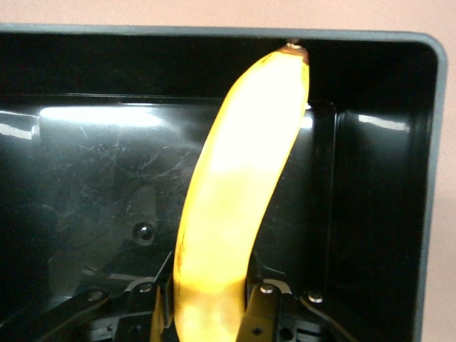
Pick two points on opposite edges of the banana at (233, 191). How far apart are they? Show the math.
Real size ~ 3.4 cm
Edges: (191, 179), (268, 202)
Size in pixels = sqrt((268 - 191)**2 + (202 - 179)**2) = 80 px
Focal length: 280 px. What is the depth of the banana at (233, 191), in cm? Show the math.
Distance from the camera = focal length * real size / size in pixels = 280 * 3.4 / 80 = 11.9 cm
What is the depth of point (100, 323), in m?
0.10
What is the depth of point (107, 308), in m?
0.11
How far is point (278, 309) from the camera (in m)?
0.10
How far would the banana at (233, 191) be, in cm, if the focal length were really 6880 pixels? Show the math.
Distance from the camera = focal length * real size / size in pixels = 6880 * 3.4 / 80 = 292.4 cm
